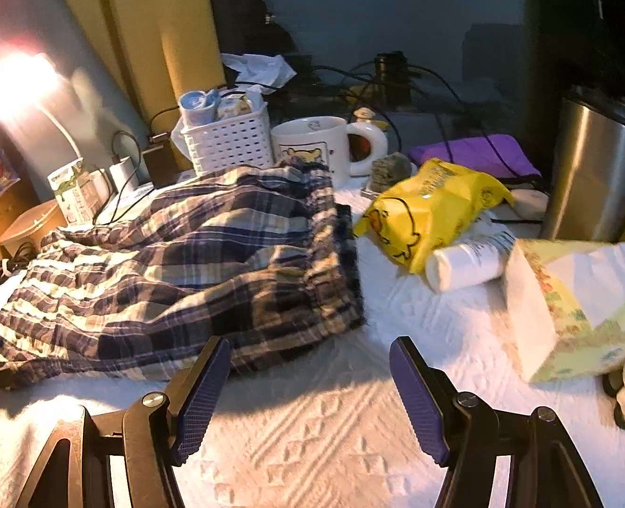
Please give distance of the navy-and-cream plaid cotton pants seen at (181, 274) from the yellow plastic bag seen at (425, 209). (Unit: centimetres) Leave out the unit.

18.5

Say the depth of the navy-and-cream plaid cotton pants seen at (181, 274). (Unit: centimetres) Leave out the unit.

19.6

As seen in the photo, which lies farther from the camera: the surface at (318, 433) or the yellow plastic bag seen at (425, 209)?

yellow plastic bag seen at (425, 209)

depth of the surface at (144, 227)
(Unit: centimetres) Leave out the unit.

24.4

